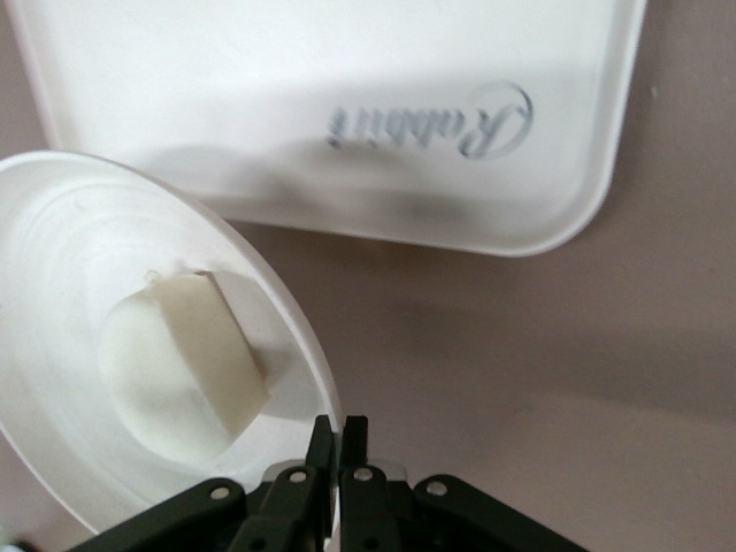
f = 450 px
the depth at the spot at column 114, row 194? Measure in millimeters. Answer in JSON.
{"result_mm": 167}
Compute the depth of the spot at column 677, row 168 in camera coordinates. Measure in millimeters. Answer in JSON.
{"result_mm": 152}
What distance is the spot at column 653, row 496 from the camera at? Measure in millimeters. Answer in JSON.
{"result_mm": 201}
